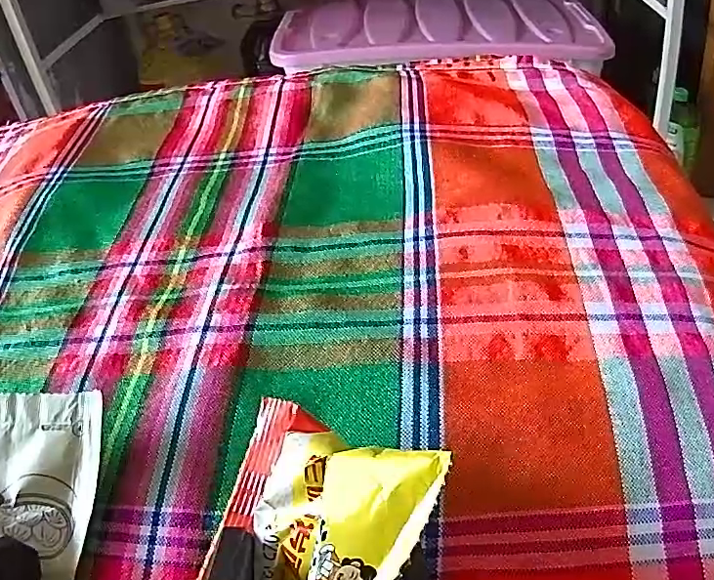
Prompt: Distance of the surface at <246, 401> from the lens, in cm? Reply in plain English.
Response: Measured from the camera, the surface at <246, 401> is 15.1 cm away.

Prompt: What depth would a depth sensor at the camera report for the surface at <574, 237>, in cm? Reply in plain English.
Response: The depth of the surface at <574, 237> is 18.2 cm.

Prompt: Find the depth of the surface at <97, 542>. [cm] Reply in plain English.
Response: The distance from the camera to the surface at <97, 542> is 12.6 cm.

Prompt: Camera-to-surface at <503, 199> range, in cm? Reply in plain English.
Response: Relative to the camera, the surface at <503, 199> sits at a depth of 19.9 cm.

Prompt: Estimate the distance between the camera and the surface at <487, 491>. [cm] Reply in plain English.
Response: The surface at <487, 491> is at a depth of 12.4 cm.

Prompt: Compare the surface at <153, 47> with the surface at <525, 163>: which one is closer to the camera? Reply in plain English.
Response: The surface at <153, 47> and the surface at <525, 163> differ in depth, and the closer of them is the surface at <525, 163>.

